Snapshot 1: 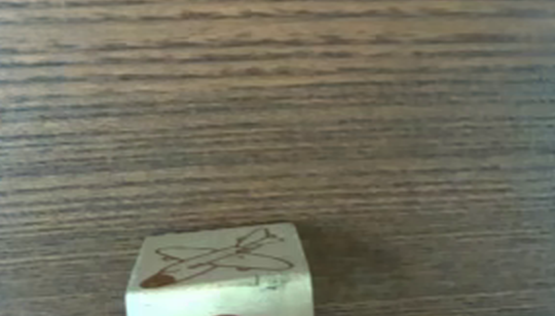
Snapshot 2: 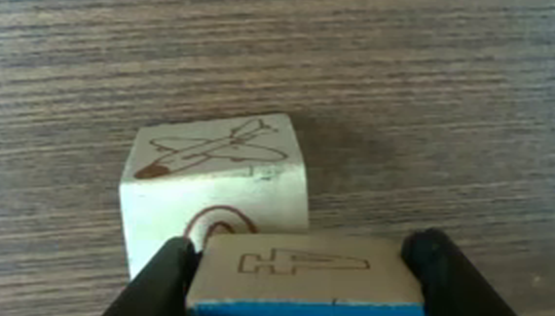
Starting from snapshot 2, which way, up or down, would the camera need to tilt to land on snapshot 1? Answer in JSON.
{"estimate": "up"}

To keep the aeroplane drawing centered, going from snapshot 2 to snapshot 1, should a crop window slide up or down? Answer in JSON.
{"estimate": "down"}

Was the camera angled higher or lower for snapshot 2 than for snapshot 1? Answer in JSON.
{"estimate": "lower"}

